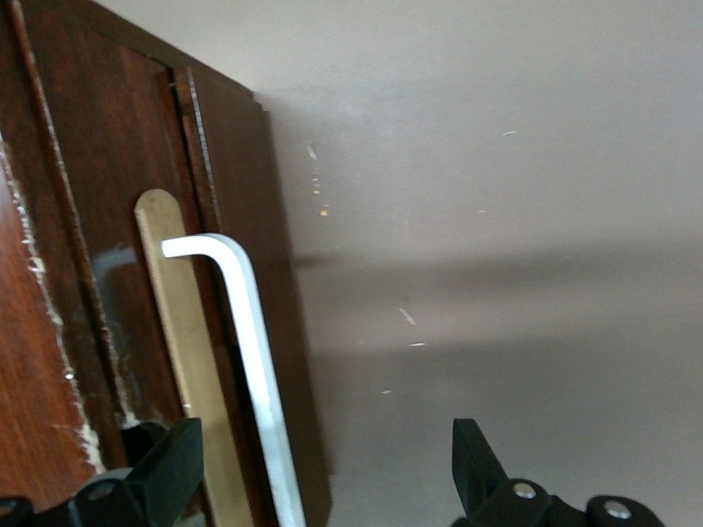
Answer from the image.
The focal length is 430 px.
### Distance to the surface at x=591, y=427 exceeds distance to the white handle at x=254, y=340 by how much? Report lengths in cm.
15.1

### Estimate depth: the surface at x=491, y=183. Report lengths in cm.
29.8

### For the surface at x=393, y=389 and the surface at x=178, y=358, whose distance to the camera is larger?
surface at x=393, y=389

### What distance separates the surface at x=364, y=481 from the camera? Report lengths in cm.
36.2

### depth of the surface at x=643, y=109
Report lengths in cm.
27.5

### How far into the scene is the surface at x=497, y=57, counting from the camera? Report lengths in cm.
28.2

